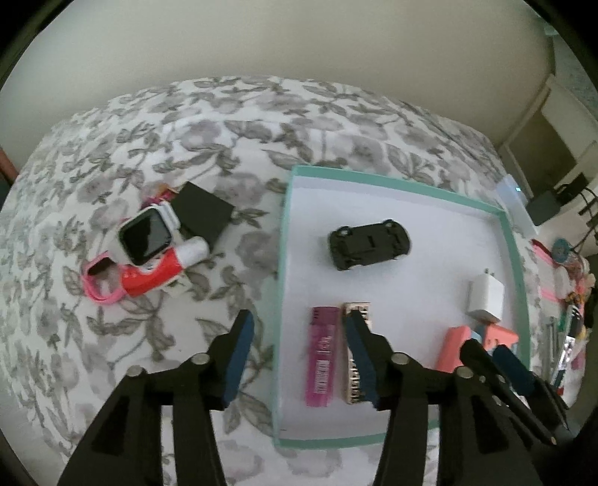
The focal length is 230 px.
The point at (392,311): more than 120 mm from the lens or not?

yes

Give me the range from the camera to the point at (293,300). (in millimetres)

182 mm

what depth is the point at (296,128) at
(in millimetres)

247 mm

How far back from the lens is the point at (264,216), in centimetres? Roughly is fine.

21 cm

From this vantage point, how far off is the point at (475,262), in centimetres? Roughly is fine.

21 cm

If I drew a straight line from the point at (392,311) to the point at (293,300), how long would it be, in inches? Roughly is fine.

3 in

